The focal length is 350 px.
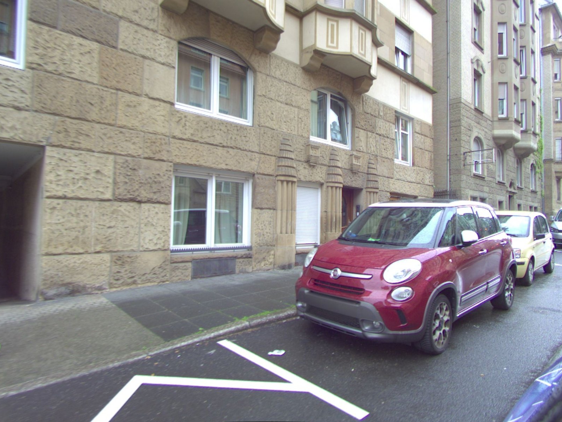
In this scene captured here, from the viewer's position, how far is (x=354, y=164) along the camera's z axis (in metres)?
10.4

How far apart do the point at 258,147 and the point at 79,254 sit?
14.0ft

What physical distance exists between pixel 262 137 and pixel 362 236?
3.97 m

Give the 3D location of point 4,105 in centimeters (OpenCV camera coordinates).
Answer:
(-395, -145, 480)

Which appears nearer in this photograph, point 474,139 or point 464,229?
point 464,229

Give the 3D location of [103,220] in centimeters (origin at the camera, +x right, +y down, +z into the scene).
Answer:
(-298, 16, 573)

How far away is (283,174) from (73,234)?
4.63 meters

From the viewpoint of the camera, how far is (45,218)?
16.9 feet

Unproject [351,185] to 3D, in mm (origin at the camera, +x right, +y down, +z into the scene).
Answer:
(2126, -739, 10693)

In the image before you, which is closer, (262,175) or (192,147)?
(192,147)

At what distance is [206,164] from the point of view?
707 cm

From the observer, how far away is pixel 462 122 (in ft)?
53.7

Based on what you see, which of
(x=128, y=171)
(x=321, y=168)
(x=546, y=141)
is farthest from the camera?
(x=546, y=141)

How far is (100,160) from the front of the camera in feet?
18.7

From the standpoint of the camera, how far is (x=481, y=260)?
458 centimetres

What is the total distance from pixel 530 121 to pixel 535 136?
0.95 metres

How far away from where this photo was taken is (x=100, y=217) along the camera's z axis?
224 inches

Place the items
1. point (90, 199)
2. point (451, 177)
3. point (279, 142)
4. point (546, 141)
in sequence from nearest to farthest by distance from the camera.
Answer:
1. point (90, 199)
2. point (279, 142)
3. point (451, 177)
4. point (546, 141)

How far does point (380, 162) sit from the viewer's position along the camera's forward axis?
1149 centimetres

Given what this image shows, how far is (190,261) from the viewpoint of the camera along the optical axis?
6.85 m

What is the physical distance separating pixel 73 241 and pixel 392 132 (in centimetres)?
1025

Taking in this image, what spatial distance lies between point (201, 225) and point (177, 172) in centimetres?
526

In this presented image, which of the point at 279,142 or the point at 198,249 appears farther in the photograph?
the point at 279,142
